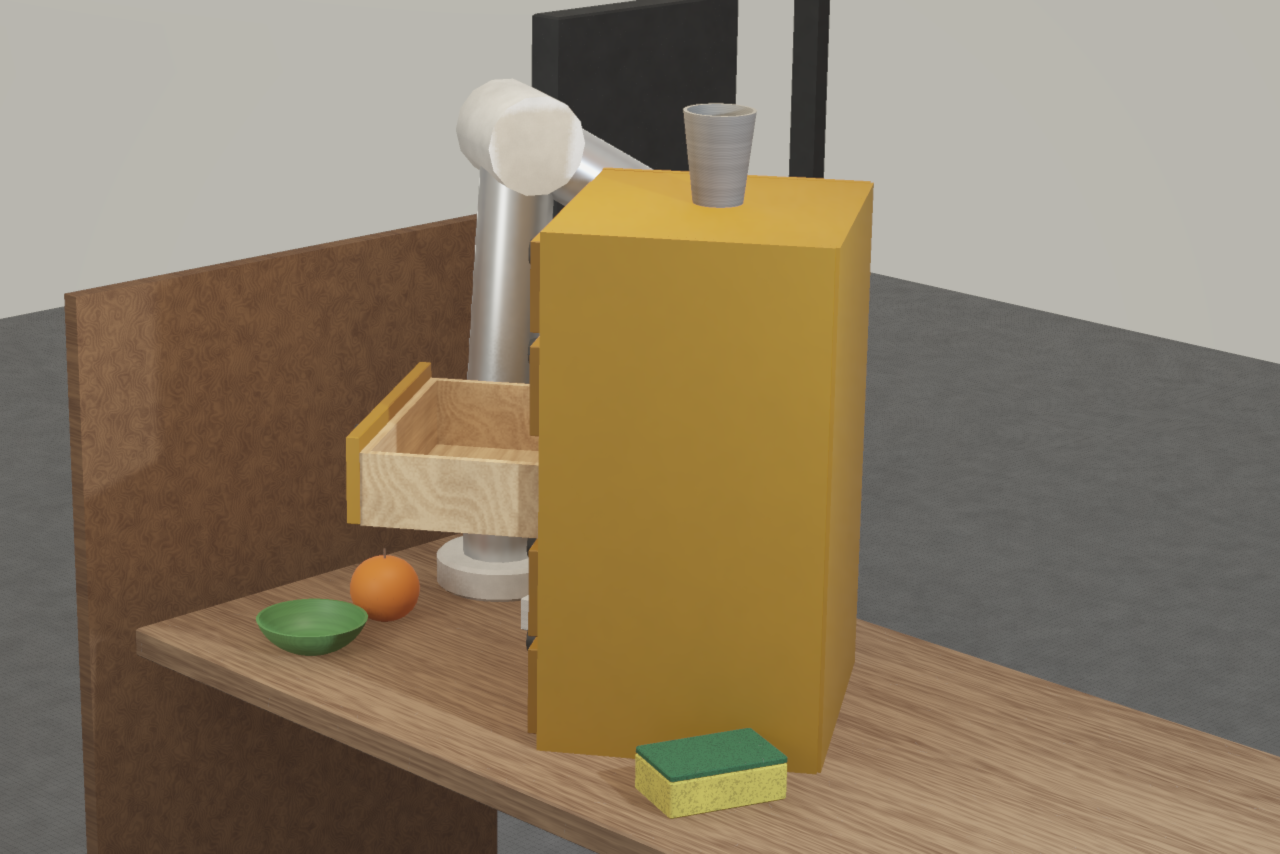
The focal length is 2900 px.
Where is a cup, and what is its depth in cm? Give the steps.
Pixel: (719, 152)
Endpoints: (688, 156), (749, 156)
Span in pixels = 749 - 688 = 61 px
Actual span ≈ 5.5 cm
Distance = focal length · actual span / span in pixels = 2900 · 5.5 / 61 = 261.5 cm
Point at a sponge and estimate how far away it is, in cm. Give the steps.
Pixel: (710, 773)
Endpoints: (635, 785), (786, 760)
Span in pixels = √((786 - 635)² + (785 - 760)²) = 153 px
Actual span ≈ 13.4 cm
Distance = focal length · actual span / span in pixels = 2900 · 13.4 / 153 = 254.0 cm
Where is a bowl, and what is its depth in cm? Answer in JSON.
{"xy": [312, 625], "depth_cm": 292.3}
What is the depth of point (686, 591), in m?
2.58
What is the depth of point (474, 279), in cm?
298.2
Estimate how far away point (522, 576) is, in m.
3.02
